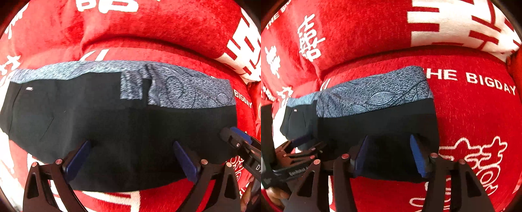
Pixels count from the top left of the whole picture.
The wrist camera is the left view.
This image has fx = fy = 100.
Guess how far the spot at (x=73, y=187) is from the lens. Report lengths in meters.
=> Depth: 0.103 meters.
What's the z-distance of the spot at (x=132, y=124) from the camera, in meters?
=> The spot at (x=132, y=124) sits about 0.122 meters away.
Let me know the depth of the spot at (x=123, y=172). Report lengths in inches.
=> The spot at (x=123, y=172) sits about 4.3 inches away.
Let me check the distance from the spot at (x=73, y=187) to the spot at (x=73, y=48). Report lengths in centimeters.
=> Around 30.8 centimeters, point to point.
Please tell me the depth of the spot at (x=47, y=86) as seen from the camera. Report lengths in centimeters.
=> Depth: 13.9 centimeters.
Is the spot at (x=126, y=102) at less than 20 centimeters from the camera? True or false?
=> true
